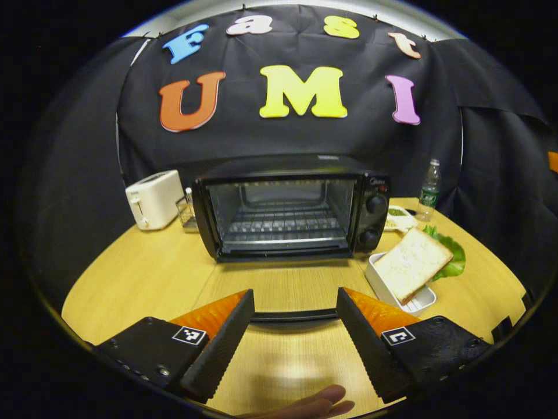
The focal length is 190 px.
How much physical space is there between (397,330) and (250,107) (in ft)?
2.54

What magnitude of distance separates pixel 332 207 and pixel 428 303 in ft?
1.08

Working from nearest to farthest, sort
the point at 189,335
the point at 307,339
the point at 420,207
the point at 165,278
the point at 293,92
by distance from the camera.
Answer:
the point at 189,335 < the point at 307,339 < the point at 165,278 < the point at 420,207 < the point at 293,92

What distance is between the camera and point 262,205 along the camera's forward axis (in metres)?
0.51

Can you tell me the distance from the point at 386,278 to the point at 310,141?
601 mm

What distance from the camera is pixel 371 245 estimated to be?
0.30m

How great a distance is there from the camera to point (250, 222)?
0.42 metres

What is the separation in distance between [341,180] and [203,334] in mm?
273

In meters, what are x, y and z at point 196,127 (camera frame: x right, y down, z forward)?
(-0.338, -0.369, 0.625)

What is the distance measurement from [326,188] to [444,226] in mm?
407

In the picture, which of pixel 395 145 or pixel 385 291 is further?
pixel 395 145

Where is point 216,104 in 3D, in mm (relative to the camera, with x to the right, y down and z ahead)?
(-260, -468, 594)

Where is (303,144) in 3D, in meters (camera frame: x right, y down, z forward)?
(0.087, -0.285, 0.667)

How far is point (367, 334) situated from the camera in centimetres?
7.1

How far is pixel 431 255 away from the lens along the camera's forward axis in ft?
0.63

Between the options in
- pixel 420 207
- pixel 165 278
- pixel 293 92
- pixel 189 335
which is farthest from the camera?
pixel 293 92

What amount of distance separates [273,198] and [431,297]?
447 millimetres

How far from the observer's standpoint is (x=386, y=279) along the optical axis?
0.24m

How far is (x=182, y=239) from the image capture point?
0.44 metres

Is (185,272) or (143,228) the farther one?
(143,228)

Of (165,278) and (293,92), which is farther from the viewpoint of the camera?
(293,92)

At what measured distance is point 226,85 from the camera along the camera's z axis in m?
0.56

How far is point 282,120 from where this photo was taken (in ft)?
2.08
